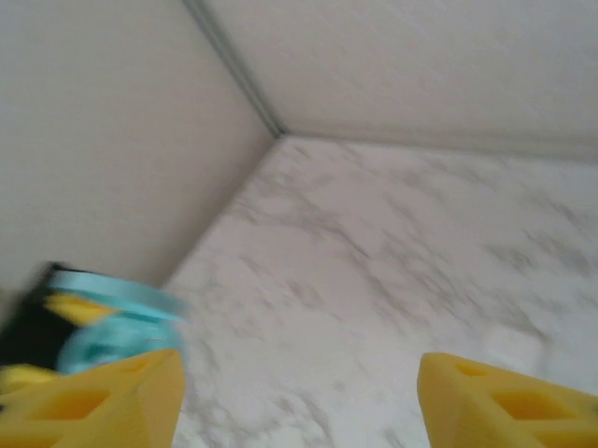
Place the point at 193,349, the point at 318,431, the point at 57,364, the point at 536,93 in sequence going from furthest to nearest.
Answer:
the point at 193,349
the point at 536,93
the point at 318,431
the point at 57,364

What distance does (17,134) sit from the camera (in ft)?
1.946

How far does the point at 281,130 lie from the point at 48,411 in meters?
0.949

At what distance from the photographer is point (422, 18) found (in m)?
0.501

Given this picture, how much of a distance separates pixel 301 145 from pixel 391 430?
62.7cm

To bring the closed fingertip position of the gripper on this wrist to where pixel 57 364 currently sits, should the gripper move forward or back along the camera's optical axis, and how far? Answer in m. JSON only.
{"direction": "forward", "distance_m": 0.120}

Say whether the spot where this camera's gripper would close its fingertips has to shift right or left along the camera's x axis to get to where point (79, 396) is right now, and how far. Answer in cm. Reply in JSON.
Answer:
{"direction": "left", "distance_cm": 4.3}

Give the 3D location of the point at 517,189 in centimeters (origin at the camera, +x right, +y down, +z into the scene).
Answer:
(31.8, -5.4, 53.4)

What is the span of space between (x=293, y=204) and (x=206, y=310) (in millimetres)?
265

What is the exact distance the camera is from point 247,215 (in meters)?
0.806

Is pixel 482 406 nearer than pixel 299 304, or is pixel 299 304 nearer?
pixel 482 406

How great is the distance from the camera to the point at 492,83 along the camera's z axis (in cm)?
52.1

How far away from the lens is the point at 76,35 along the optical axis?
62.0cm

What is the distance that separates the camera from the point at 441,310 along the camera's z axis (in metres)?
0.482

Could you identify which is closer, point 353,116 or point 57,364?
point 57,364

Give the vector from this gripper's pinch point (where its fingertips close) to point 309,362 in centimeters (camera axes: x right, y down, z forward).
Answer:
(1.5, 15.9, 43.2)

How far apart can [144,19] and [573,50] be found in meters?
0.692

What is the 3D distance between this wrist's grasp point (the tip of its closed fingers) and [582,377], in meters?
0.418

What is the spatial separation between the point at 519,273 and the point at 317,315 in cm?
28.3

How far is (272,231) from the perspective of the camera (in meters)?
0.735

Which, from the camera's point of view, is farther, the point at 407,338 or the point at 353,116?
the point at 353,116

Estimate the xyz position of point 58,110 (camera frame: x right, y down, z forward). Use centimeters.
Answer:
(-41.3, -20.0, 62.6)

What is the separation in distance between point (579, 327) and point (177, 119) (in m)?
0.767

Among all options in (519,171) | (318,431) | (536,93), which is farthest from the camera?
(519,171)

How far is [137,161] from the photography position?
2.448 feet

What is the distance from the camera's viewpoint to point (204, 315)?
0.683m

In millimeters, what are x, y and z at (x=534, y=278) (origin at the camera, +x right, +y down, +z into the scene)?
(290, 64, 450)
